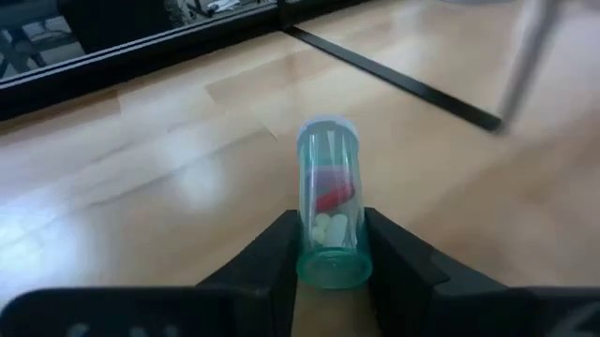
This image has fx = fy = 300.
<question>So which is further, point (248, 259) or the pale green vial near (330, 215)?</question>
<answer>The pale green vial near (330, 215)</answer>
<question>Which is farther from the spot the photo was taken from, point (483, 220) or point (317, 262)?</question>
<answer>Point (483, 220)</answer>
<question>Which is at less depth: point (418, 283) or point (302, 241)?</question>
<answer>Point (418, 283)</answer>
<question>How far from the camera would you say point (413, 316) is? Roughly is fine.</question>
<answer>Roughly 6 cm</answer>
<question>How far into the scene is point (367, 265), counting from the camera? Roughly is fine.</question>
<answer>Roughly 9 cm</answer>
<question>How long would a straight line from point (413, 316) to the pale green vial near (330, 215) be? Roughly is fine.</question>
<answer>Roughly 4 cm</answer>
<question>Checking: how far is point (483, 220) from point (317, 262)? Roughly is fine.</question>
<answer>Roughly 7 cm</answer>
